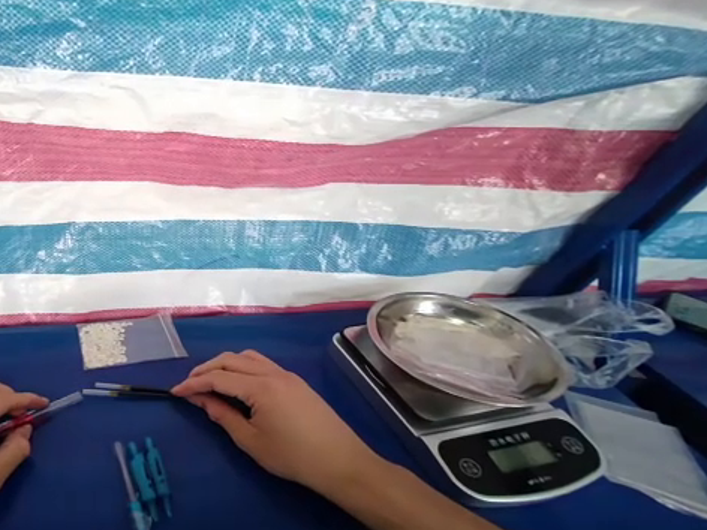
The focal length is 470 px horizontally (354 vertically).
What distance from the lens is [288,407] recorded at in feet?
1.168

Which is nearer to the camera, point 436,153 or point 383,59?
point 383,59

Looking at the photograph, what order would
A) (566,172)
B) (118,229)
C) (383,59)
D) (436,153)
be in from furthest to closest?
1. (566,172)
2. (436,153)
3. (118,229)
4. (383,59)

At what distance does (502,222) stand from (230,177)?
0.274 metres

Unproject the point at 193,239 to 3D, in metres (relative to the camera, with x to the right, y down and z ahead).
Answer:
(-0.149, -0.032, 0.458)

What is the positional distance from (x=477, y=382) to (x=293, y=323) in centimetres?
17.7

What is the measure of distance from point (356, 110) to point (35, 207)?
28.9 cm

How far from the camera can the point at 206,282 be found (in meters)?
0.501

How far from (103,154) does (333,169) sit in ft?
0.690

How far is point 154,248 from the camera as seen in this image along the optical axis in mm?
443

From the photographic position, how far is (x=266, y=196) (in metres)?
0.459

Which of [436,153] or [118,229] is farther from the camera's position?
[436,153]

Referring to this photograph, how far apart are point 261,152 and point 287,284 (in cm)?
21.4

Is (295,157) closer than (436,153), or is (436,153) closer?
(295,157)

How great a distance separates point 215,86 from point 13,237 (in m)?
0.257

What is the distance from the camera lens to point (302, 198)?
0.474m

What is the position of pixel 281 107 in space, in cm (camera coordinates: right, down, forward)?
(-4.7, -15.7, 35.7)

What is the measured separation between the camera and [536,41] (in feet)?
1.331

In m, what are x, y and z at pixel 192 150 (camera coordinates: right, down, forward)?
(-0.119, -0.123, 0.362)

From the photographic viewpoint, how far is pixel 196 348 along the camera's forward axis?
1.489 feet

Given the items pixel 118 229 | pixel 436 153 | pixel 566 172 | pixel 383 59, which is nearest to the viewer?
pixel 383 59

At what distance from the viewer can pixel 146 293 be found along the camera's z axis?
0.469 m

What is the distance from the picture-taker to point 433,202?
519mm
